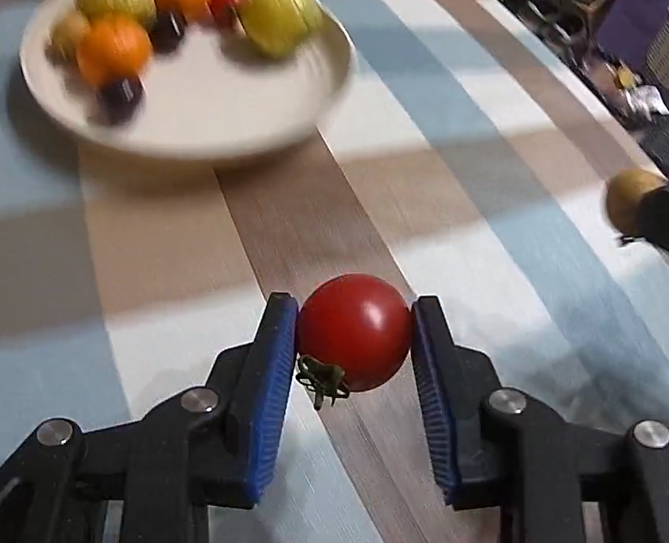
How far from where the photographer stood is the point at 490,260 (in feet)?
0.804

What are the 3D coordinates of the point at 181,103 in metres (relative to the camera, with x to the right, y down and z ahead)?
(-0.085, -0.089, 0.245)

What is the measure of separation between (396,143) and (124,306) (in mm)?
177

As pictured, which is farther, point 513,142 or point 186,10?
point 513,142

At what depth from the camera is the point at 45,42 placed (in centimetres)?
22.2

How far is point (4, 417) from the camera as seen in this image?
14.4 cm

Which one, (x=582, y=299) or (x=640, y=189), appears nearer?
(x=640, y=189)

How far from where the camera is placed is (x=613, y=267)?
268mm

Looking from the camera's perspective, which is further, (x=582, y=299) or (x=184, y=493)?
(x=582, y=299)

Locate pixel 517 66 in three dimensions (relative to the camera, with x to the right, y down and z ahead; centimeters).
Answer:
(16.1, -17.5, 37.7)

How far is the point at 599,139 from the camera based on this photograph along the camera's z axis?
1.143ft

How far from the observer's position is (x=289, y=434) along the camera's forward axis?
0.572 feet

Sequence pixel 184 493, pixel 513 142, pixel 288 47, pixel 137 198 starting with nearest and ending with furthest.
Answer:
pixel 184 493 < pixel 137 198 < pixel 288 47 < pixel 513 142

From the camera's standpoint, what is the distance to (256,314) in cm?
19.7

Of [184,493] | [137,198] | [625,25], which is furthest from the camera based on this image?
[625,25]

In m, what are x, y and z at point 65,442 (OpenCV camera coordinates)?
(-0.046, 0.032, 0.072)

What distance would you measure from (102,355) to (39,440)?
10.5 cm

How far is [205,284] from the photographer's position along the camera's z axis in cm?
19.8

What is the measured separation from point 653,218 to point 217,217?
18.0 centimetres

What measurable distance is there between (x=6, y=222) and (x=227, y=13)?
193mm

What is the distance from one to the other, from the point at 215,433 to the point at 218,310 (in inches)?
4.54

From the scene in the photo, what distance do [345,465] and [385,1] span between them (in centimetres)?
37.8

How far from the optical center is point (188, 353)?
181 mm
